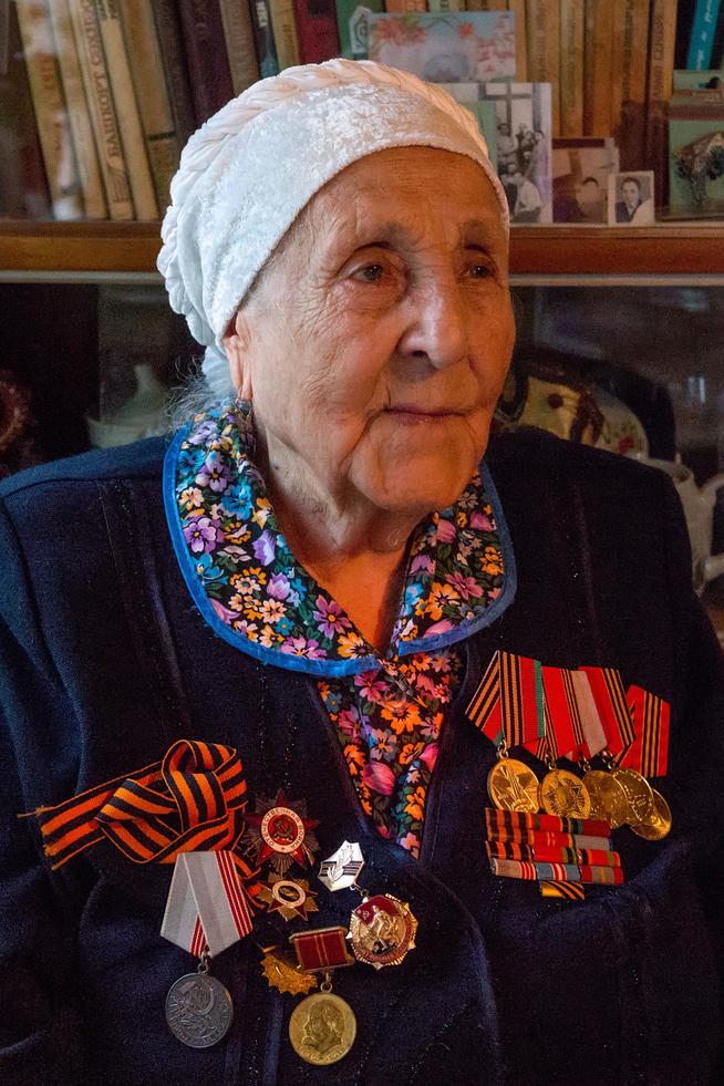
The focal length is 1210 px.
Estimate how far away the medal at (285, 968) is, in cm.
55.8
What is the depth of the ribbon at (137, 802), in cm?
57.5
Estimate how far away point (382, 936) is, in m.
0.547
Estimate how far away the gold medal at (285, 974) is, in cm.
55.8
